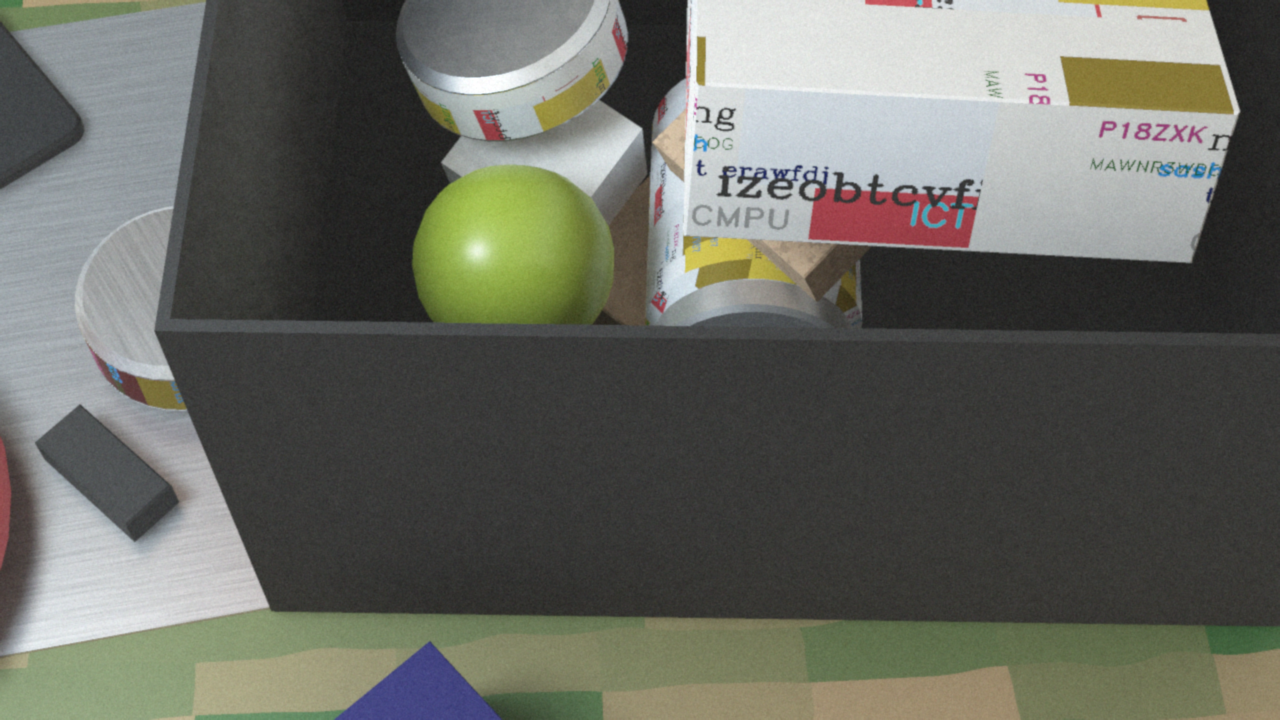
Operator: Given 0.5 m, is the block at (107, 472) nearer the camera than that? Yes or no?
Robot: no
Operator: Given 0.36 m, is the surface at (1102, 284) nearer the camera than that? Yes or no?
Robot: no
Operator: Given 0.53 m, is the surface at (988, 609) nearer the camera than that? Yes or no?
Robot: no
